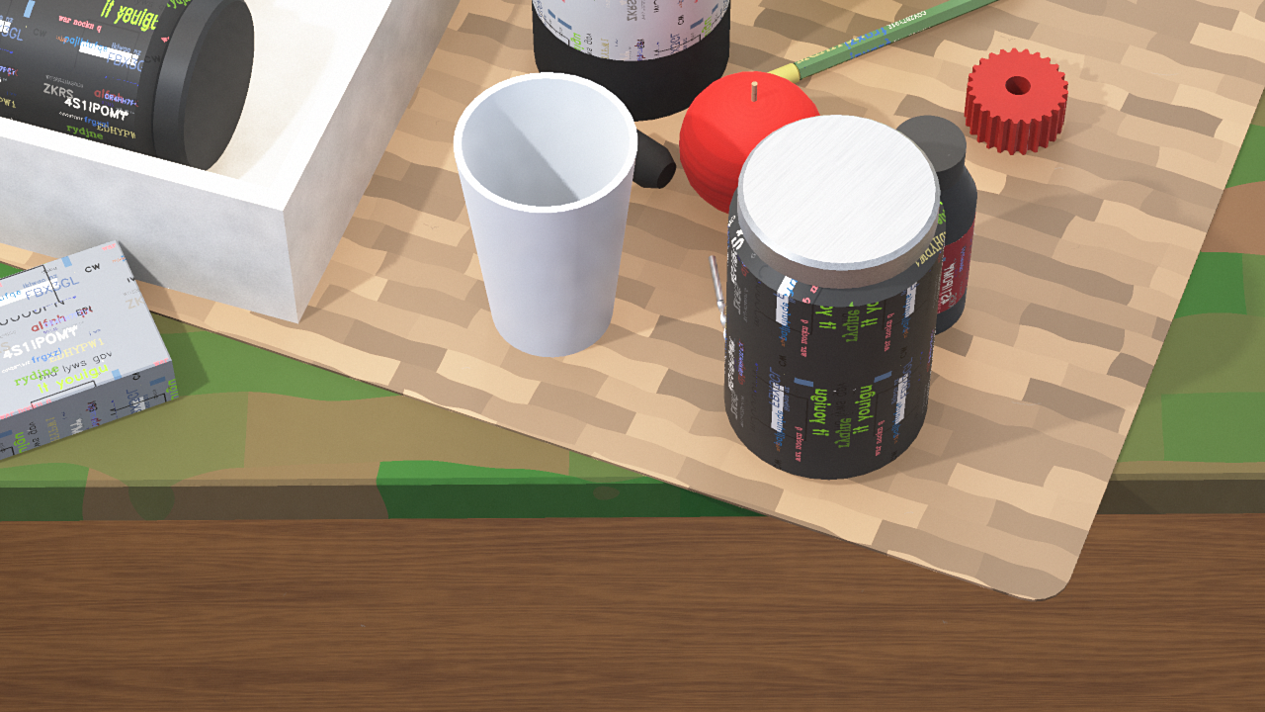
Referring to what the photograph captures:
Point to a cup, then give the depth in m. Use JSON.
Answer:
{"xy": [548, 164], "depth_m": 1.428}

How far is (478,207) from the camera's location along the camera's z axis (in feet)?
4.49

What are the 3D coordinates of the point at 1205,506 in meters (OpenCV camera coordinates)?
(0.236, 0.062, 1.424)

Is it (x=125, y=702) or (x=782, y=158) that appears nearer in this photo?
(x=782, y=158)

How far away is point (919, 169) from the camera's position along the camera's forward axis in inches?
52.03

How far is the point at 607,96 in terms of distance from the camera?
1387mm

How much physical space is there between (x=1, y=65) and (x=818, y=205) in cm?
37.0

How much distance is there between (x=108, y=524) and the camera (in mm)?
2228

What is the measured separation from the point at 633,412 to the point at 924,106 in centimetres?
21.1

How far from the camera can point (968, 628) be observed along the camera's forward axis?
2176 millimetres

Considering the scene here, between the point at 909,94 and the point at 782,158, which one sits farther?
the point at 909,94

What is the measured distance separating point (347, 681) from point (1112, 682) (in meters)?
0.48

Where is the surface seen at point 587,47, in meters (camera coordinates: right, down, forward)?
(-0.019, -0.133, 1.490)

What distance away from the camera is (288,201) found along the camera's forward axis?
1.40 m

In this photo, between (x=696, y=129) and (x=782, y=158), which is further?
(x=696, y=129)

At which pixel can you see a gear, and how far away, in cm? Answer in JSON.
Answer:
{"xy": [1016, 101], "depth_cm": 150.0}

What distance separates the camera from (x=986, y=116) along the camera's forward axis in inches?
59.04

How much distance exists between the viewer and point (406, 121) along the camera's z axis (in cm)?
152.3

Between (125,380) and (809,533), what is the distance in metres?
0.88
